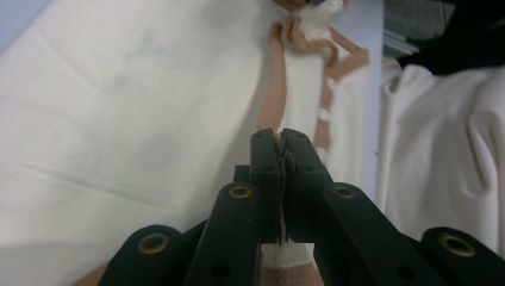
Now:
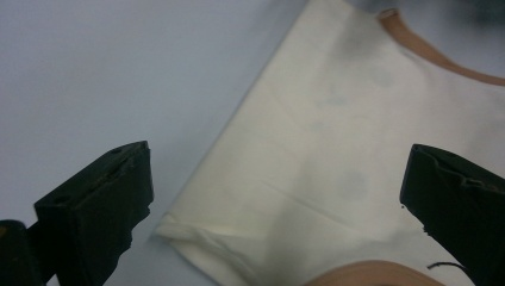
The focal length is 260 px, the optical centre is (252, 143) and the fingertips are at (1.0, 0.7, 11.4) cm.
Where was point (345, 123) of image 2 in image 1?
[161, 75]
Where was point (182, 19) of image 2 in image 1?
out of view
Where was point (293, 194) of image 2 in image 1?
[72, 175]
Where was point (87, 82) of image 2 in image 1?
out of view
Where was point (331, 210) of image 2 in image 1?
[127, 187]
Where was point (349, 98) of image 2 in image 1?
[170, 44]
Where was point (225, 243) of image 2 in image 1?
out of view
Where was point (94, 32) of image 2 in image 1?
out of view
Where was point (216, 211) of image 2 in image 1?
out of view
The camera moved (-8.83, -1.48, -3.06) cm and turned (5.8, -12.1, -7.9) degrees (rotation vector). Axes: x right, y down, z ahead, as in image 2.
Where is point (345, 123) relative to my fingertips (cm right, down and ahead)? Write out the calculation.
Match in image 1: (161, 75)
Lens distortion: small
Without the rotation = (161, 75) rotated by (-5.8, 12.1, 7.9) degrees = (228, 98)
Shift in x = 228 - 345 = -117 px
Pixels from centre = 228 - 252 = -24 px
Depth = (focal length * move right - pixels from centre * move ahead) / shift = (260 * (-8.83) - (-24) * (-3.06)) / (-117) = (-2295.8 - 73.44) / (-117) = -2369.24 / (-117) = 20.2 cm
Right of the camera = (x - centre x) * depth / focal length = (345 - 252) * 20.2 / 260 = 7.2 cm
Down from the camera = (y - centre y) * depth / focal length = (123 - 143) * 20.2 / 260 = -1.6 cm
Offset = (right, down, depth) - fingertips = (7.2, -1.6, 20.2) - (1.0, 0.7, 11.4) = (6.2, -2.3, 8.8) cm
Would closing now pinch that exact spot? no
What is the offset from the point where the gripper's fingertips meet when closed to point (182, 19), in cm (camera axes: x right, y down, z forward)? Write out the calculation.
Match in image 1: out of view, so can't triangulate
Depth by eye ~ 25.3 cm
Right of the camera ~ -6.9 cm
Down from the camera ~ -12.2 cm
Offset = (right, down, depth) - fingertips = (-6.9, -12.2, 25.3) - (1.0, 0.7, 11.4) = (-7.9, -12.9, 13.9) cm
Would closing now pinch that exact spot? no
